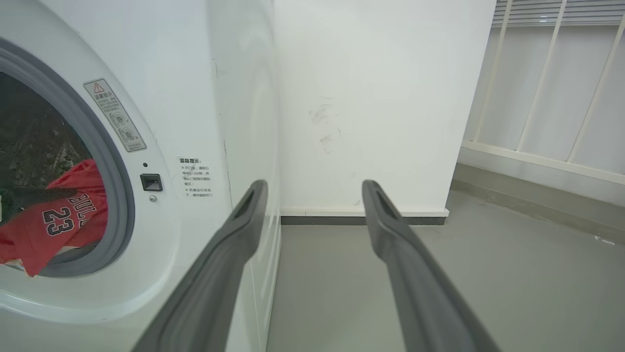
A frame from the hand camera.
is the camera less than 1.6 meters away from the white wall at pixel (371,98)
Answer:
Yes.
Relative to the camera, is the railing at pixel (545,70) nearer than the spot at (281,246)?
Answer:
No.
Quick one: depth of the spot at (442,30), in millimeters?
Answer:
754 millimeters.
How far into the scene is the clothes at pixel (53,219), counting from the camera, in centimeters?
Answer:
31.6 centimeters.
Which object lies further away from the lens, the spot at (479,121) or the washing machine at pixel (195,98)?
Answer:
The spot at (479,121).
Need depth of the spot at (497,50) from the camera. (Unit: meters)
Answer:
1.176 meters.
